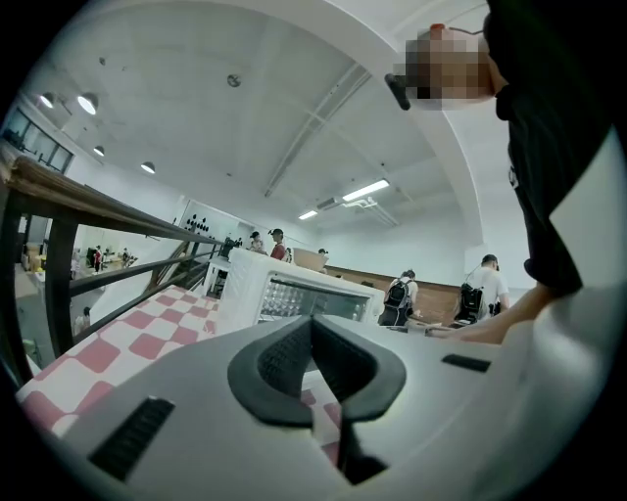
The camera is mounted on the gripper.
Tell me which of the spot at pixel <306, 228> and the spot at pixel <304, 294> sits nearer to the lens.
The spot at pixel <304, 294> sits closer.
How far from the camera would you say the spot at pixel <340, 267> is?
Approximately 4.94 m.
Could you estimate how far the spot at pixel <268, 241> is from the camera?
I'd estimate 5.59 m.
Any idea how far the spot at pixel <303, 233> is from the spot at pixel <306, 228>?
0.25 m or so.
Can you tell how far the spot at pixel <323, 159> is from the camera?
Looks like 3.09 m.
